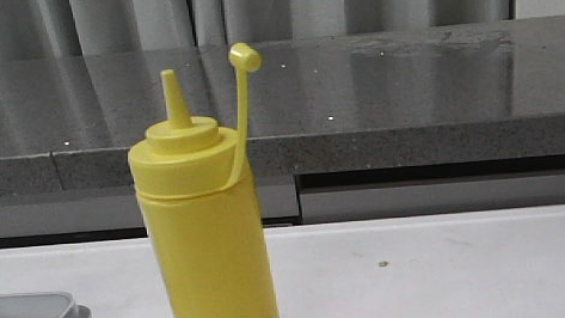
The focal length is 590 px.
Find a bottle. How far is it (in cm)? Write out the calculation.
Pixel: (215, 276)
Edge pixels: (147, 232), (260, 222)
Size in pixels = √((260 - 147)² + (232 - 222)²) = 113 px
Physical size ≈ 6.0 cm
Distance from the camera = focal length × physical size / size in pixels = 590 × 6.0 / 113 = 31.3 cm
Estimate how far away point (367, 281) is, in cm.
49.2
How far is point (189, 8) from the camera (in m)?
1.09
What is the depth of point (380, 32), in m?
1.04
